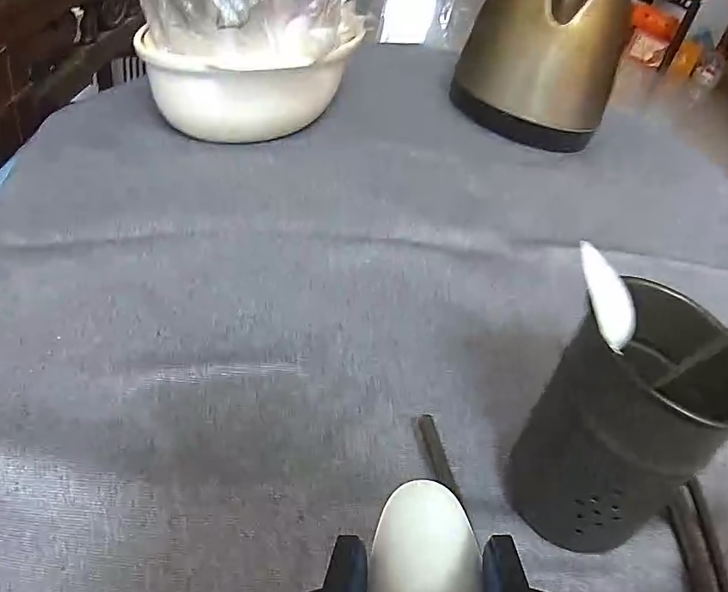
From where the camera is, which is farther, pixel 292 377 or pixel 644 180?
pixel 644 180

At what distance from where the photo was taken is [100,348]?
0.259 meters

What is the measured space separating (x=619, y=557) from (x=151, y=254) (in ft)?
1.031

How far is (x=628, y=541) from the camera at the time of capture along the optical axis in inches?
8.71

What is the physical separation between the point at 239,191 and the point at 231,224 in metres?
0.037

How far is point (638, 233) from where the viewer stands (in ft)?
1.376

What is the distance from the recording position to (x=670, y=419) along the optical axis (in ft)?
0.518

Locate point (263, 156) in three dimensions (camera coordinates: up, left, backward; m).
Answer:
(0.111, 0.078, -0.399)

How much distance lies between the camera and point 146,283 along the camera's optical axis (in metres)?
0.294

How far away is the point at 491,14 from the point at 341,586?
49.9 centimetres

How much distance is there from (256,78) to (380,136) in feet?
0.423

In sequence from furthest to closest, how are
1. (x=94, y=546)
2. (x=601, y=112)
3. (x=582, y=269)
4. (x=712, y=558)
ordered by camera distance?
(x=601, y=112) → (x=582, y=269) → (x=712, y=558) → (x=94, y=546)

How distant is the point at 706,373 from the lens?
178 millimetres

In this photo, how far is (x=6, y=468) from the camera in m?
0.204

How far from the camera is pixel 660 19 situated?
3.120 metres

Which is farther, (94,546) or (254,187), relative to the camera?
(254,187)

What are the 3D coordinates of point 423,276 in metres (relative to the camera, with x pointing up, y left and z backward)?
(0.012, -0.037, -0.328)

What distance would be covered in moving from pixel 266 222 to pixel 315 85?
12.0cm

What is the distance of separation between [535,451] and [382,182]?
0.792 ft

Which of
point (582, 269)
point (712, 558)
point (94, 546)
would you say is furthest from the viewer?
point (582, 269)

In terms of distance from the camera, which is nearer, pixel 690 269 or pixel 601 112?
pixel 690 269

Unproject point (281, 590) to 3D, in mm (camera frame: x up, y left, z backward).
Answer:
(-116, 36, -188)

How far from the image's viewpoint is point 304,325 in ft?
0.939
